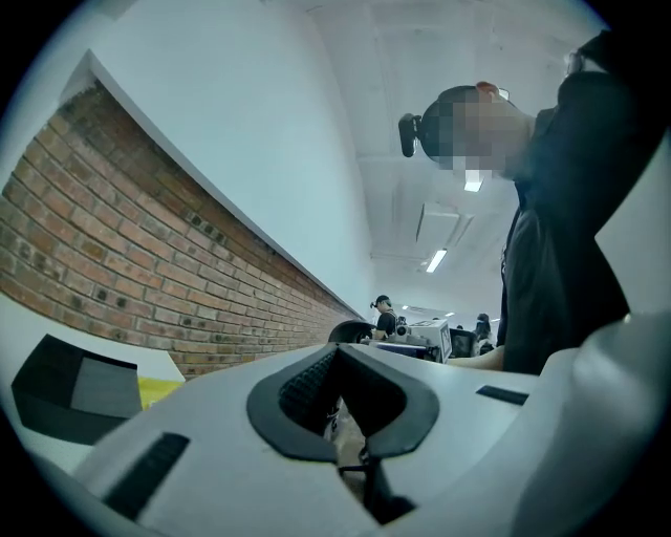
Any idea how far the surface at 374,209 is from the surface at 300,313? ~225.7 cm
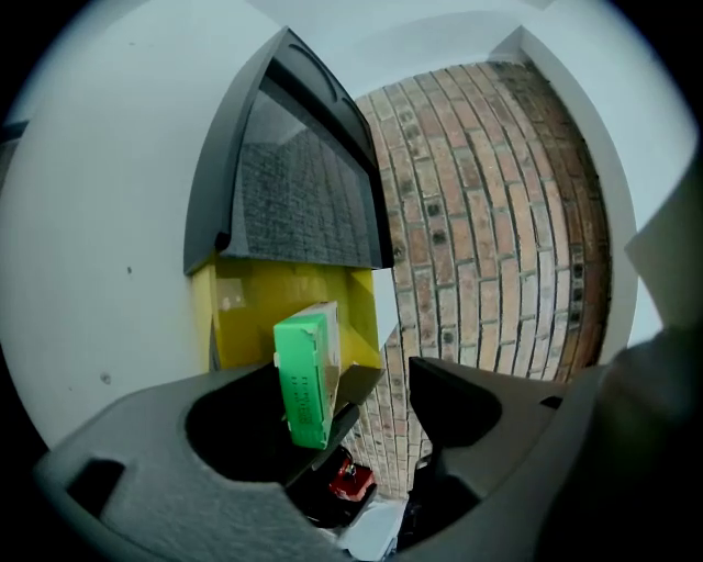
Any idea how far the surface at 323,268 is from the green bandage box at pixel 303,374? ~14.5 cm
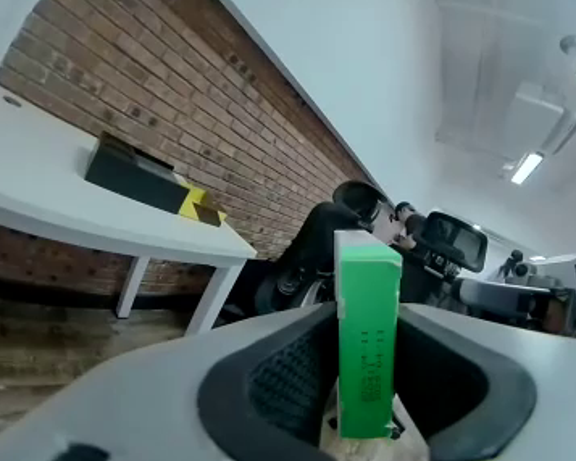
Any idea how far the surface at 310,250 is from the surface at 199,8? ~107.7 cm
